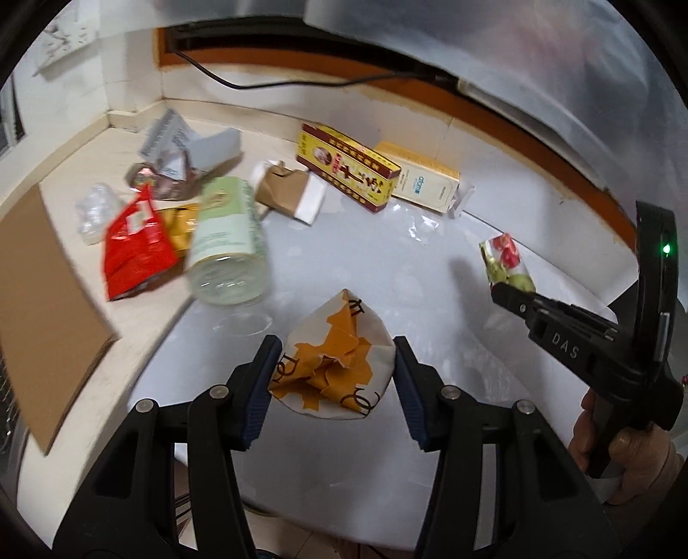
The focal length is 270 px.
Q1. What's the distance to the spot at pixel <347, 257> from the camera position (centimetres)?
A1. It's roughly 25.6 cm from the lens.

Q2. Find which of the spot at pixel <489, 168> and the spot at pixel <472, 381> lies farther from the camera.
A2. The spot at pixel <489, 168>.

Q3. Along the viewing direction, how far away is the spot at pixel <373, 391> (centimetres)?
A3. It's roughly 9.4 cm from the lens.

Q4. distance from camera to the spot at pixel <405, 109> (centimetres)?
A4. Roughly 27.4 cm.

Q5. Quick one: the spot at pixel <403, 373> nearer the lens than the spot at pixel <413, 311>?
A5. Yes

